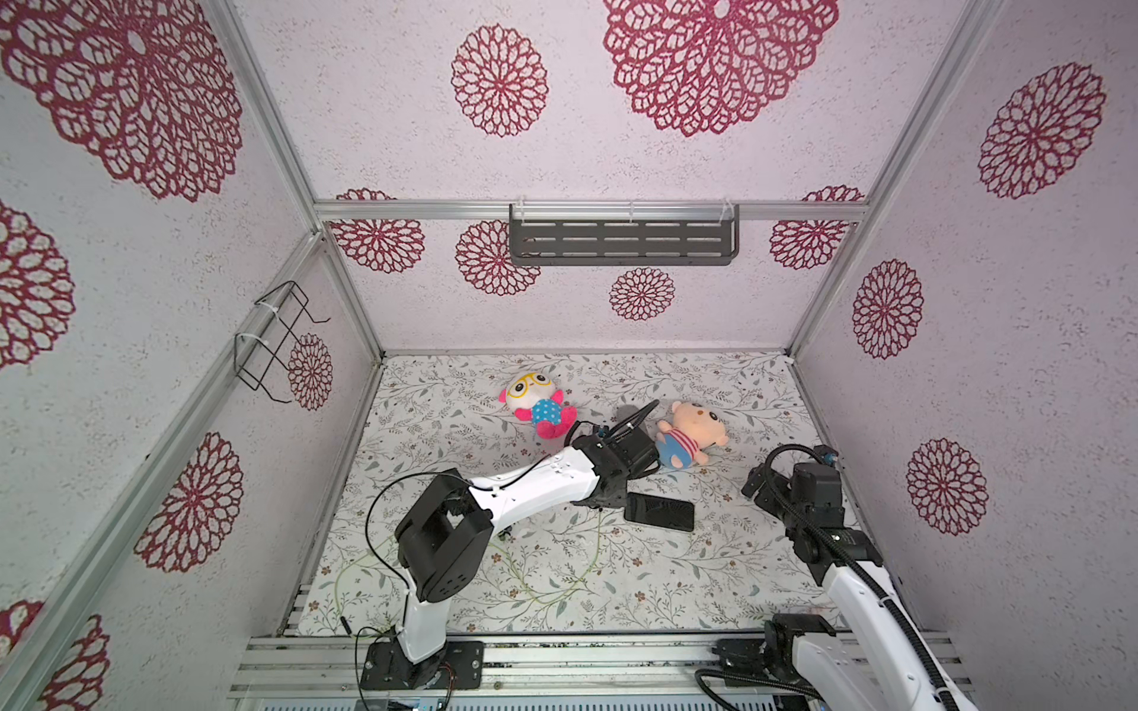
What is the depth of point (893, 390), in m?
0.911
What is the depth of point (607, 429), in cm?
81.2
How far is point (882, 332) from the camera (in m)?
0.952
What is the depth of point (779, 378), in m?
1.177
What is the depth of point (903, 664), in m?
0.450
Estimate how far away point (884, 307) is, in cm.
94.7
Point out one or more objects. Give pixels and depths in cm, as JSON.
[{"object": "aluminium base rail", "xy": [552, 668], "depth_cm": 76.6}]
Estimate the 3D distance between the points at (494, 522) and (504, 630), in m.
0.420
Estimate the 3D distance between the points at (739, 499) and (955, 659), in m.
0.426
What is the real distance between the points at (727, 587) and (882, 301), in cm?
68.7
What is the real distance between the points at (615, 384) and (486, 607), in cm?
61.6
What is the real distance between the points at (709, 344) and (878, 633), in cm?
89.6
